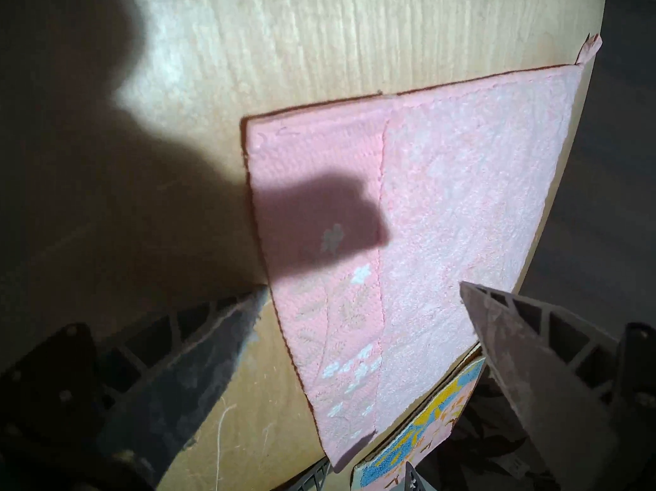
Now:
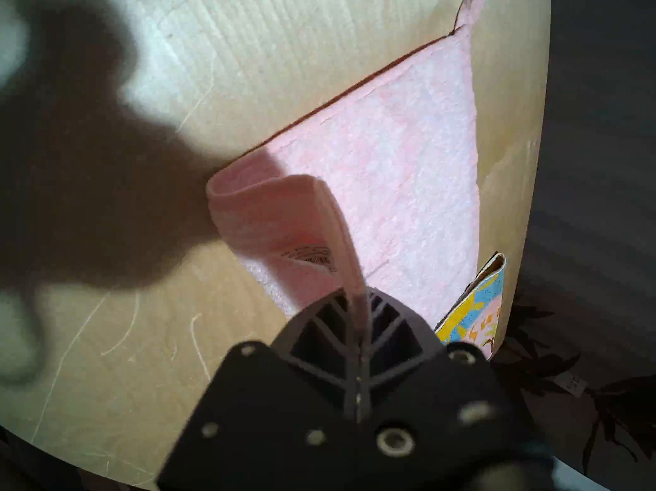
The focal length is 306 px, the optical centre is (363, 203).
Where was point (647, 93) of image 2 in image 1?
[629, 200]
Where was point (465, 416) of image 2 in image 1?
on the gripper
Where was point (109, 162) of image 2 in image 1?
[206, 237]
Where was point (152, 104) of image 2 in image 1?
[278, 179]
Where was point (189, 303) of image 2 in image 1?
[229, 395]
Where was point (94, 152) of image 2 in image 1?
[191, 223]
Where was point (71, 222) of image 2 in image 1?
[130, 304]
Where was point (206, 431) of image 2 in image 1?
on the gripper
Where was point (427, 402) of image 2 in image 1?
on the gripper
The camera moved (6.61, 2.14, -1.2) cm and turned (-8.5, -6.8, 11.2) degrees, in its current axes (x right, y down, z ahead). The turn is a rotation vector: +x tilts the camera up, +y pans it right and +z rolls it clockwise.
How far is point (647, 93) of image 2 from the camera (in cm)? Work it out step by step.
Match in image 1: (629, 200)
Lens distortion: too large to triangulate
Depth by eye ≈ 66.5 cm
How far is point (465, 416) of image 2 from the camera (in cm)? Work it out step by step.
Match in image 1: it moves with the camera, so can't triangulate
Depth by eye ≈ 5.5 cm
